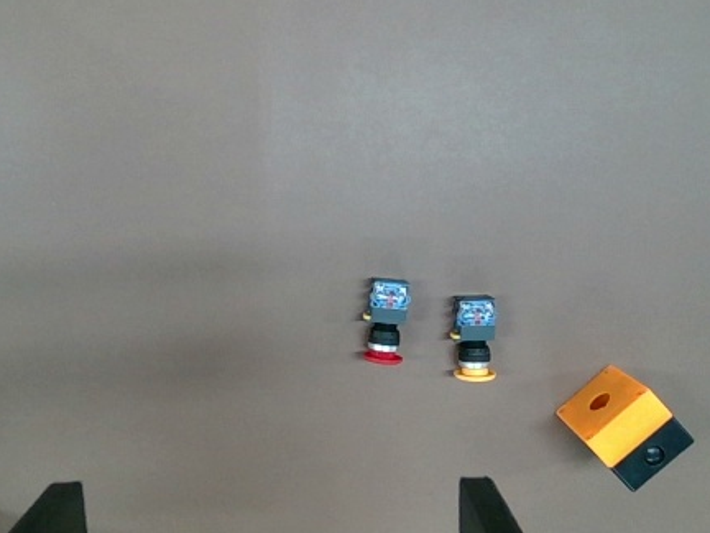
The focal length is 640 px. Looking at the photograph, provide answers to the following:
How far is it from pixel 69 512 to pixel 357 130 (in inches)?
19.08

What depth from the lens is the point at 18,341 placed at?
23.42 inches

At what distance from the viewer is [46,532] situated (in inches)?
4.95

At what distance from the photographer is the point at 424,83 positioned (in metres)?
0.58

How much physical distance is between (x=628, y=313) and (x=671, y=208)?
0.349 ft

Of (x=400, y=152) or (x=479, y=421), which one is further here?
(x=479, y=421)

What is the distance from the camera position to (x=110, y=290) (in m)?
0.59

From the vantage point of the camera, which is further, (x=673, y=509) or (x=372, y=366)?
(x=673, y=509)

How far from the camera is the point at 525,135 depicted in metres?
0.59

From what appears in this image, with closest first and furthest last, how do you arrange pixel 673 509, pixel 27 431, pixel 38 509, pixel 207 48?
pixel 38 509
pixel 207 48
pixel 27 431
pixel 673 509

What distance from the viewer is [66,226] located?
582 mm

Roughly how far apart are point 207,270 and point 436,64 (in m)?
0.28

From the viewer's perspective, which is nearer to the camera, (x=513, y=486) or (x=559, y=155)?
(x=559, y=155)

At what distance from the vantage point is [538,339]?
62.5 centimetres

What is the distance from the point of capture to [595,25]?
58.2 cm

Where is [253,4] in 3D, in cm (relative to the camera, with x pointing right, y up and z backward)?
(-9.1, 23.5, -56.1)

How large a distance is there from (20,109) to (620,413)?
60.2 centimetres

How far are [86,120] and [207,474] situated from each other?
36.0 cm

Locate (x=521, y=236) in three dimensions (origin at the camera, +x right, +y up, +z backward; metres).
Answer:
(0.156, 0.029, -0.609)

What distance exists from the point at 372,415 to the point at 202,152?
0.30 metres

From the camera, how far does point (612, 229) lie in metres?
0.61

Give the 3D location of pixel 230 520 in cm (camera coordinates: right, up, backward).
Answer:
(-12.5, -25.6, -63.5)

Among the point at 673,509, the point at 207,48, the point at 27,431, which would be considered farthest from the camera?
the point at 673,509
